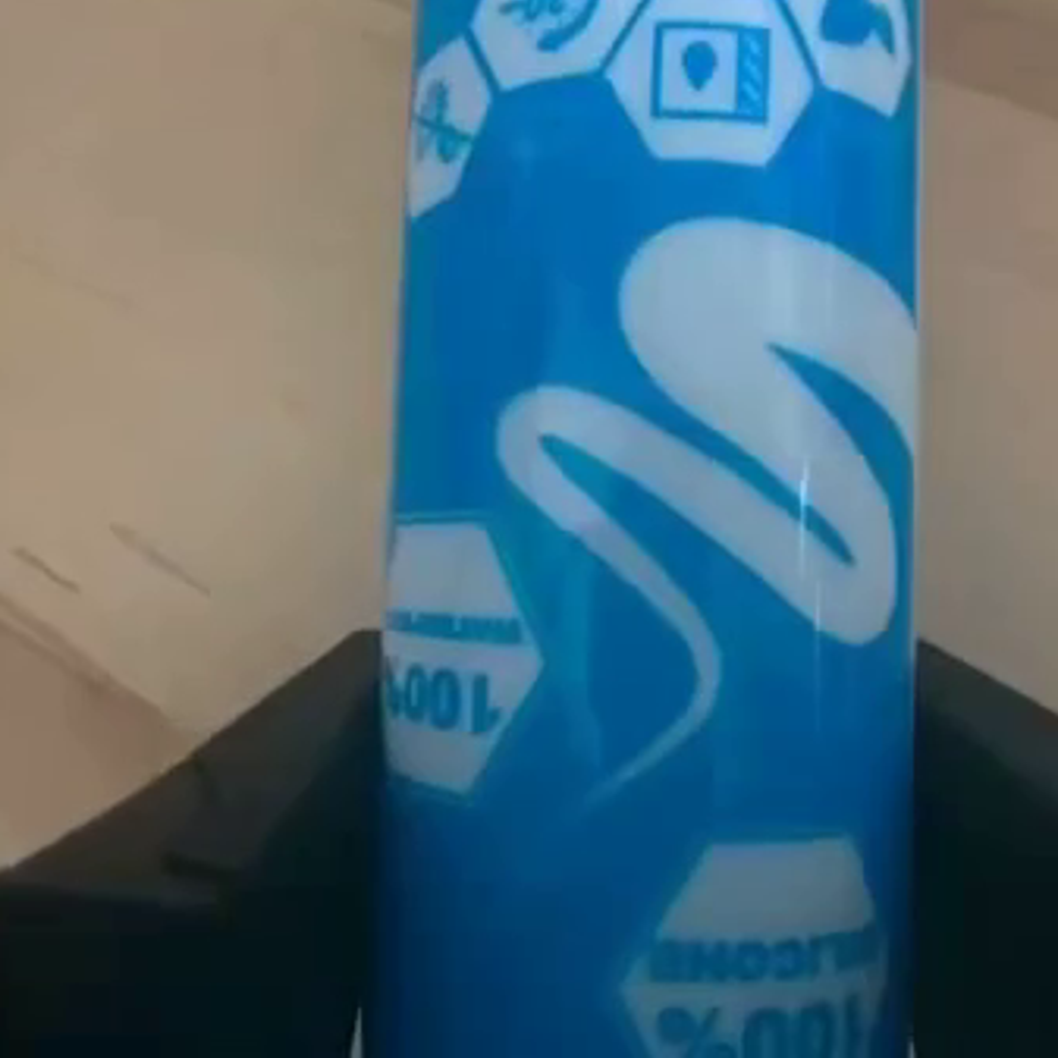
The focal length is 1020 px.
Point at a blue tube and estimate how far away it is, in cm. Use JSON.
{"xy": [648, 695], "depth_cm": 7.4}
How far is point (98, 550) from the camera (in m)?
0.126
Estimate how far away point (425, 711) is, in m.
0.081
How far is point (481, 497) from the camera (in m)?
0.079
